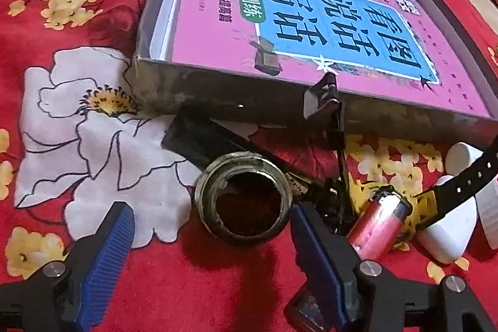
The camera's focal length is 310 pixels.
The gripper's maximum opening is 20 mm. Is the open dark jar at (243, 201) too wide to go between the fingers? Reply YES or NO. YES.
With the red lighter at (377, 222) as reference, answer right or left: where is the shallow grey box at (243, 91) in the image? left
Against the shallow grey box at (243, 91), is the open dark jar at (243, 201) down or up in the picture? down
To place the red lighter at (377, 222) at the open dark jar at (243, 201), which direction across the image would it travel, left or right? left
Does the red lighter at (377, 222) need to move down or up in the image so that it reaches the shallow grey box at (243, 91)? up
